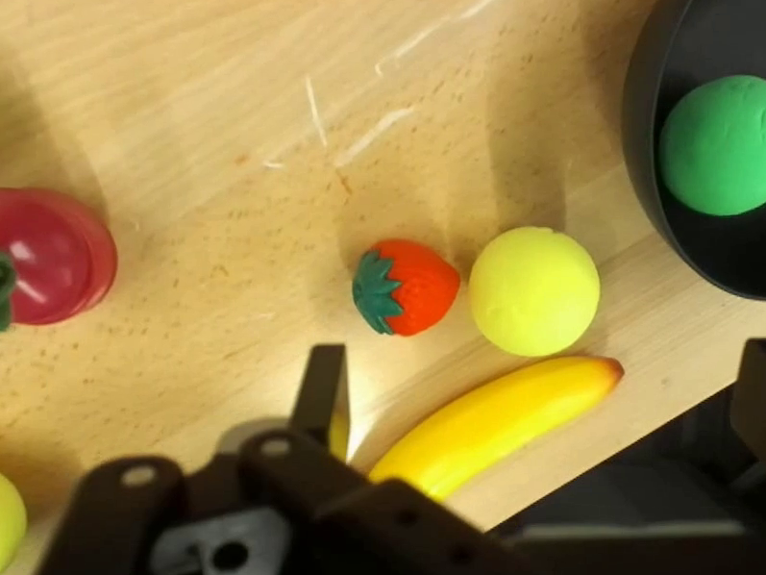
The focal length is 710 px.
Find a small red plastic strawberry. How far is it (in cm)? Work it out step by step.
Pixel: (406, 285)
Edge pixels: (367, 251), (437, 321)
Size in the image = √((437 - 367)² + (321 - 251)²) = 99 px
True size ≈ 4.3 cm
Depth = focal length × true size / size in the image = 710 × 4.3 / 99 = 30.8 cm
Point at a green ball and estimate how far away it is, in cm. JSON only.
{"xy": [734, 128], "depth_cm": 29.2}
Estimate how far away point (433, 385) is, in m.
0.370
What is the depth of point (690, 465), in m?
1.725
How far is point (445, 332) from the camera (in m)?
0.358
